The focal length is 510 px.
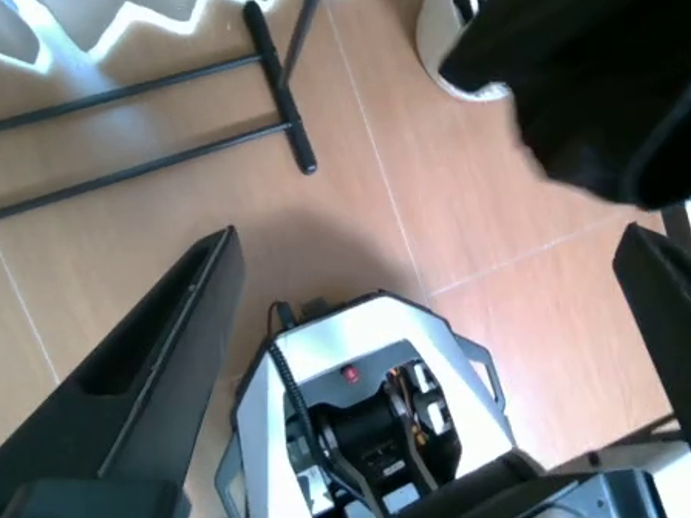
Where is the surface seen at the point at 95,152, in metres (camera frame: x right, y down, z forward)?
(-0.523, -0.224, 1.119)

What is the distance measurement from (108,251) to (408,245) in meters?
0.68

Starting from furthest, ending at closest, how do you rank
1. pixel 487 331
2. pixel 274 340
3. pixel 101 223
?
1. pixel 487 331
2. pixel 101 223
3. pixel 274 340

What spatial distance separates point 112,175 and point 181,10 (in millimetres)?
374

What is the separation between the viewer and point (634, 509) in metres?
0.41

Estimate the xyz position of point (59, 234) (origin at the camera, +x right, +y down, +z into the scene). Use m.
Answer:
(-0.590, -0.051, 1.109)

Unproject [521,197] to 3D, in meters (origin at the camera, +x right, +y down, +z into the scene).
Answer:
(0.482, -0.169, 1.346)

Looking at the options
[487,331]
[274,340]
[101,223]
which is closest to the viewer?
[274,340]

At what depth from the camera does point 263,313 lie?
120.1 cm

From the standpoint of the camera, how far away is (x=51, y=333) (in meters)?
1.11

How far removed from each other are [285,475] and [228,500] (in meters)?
0.12

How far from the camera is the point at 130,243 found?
113.9 centimetres

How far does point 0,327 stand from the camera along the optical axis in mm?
1088

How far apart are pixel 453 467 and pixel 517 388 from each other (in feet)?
1.32

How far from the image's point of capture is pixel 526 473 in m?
0.50

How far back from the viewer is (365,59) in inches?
48.93

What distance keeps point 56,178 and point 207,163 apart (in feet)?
0.98

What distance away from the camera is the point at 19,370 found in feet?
3.59

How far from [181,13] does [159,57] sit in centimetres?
10.8

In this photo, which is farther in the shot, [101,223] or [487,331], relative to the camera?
[487,331]

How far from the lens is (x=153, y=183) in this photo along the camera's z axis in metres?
1.15

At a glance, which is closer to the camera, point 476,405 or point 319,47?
point 476,405

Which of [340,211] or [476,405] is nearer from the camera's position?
[476,405]
